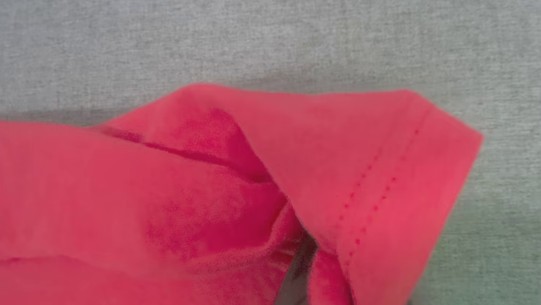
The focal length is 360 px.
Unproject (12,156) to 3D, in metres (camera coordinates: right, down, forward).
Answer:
(-0.099, 0.002, 0.157)

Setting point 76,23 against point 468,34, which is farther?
point 76,23

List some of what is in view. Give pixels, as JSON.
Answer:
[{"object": "stitched hem", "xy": [378, 188]}]

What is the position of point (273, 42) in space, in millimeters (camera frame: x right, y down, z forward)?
(2, -45, 153)

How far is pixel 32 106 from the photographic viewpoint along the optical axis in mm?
181

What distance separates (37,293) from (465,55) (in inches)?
7.67

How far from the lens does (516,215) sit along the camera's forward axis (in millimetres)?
118

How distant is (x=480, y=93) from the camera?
0.13m

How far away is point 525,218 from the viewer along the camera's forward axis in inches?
4.60

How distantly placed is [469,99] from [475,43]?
2.3 cm

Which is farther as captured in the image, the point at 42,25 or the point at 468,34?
the point at 42,25

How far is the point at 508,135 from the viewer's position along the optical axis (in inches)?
4.81

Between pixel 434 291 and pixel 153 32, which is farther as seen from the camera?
pixel 153 32

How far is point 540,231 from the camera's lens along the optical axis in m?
0.11

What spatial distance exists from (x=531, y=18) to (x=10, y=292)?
23.6cm

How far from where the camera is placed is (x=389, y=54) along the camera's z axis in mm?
139

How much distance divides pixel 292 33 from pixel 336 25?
0.02 metres

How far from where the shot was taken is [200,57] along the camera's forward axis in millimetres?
161
